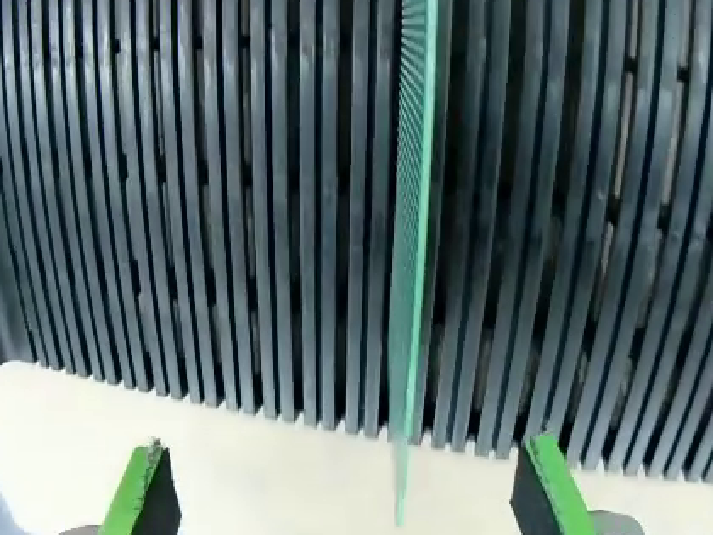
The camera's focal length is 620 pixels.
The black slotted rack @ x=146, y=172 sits 20.1 centimetres from the camera.
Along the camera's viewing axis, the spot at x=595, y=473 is 21.7 centimetres out.
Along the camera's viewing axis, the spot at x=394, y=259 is 18.7 centimetres out.
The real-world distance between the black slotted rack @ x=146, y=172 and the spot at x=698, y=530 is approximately 25.8 centimetres.
